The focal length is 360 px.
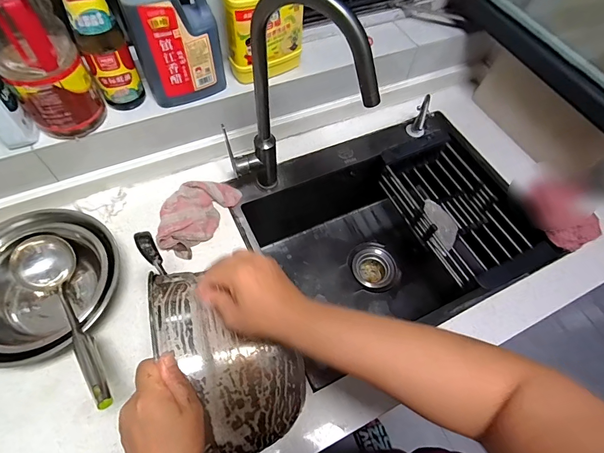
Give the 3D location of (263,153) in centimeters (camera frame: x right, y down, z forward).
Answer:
(-7.3, -13.8, 67.6)

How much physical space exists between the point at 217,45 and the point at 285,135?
0.26 meters

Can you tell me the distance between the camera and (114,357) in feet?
1.84

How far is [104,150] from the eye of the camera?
2.247 feet

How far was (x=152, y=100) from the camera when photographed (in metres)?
0.67

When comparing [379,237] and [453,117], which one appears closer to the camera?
[453,117]

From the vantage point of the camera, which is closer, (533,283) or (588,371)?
(533,283)

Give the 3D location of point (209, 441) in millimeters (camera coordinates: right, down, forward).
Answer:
(-90, 209, 351)

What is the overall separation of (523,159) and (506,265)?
23.5 cm

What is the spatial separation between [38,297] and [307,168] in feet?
1.82

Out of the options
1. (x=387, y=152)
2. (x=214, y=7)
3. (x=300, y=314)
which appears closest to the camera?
(x=300, y=314)

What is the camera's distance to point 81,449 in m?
0.50

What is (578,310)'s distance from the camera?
50.96 inches

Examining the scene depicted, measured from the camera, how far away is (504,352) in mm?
325

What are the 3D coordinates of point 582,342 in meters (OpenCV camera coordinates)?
(0.948, 0.393, 1.219)

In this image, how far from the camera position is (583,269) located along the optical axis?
0.68 m

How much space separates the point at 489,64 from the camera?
877 mm

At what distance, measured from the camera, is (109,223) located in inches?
26.86

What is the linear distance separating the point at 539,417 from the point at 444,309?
396 mm

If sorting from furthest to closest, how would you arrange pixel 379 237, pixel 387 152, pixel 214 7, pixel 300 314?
pixel 379 237 > pixel 387 152 > pixel 214 7 > pixel 300 314

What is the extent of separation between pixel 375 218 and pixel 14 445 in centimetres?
92.2

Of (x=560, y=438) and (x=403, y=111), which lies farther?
(x=403, y=111)

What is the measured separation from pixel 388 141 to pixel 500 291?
0.42 meters
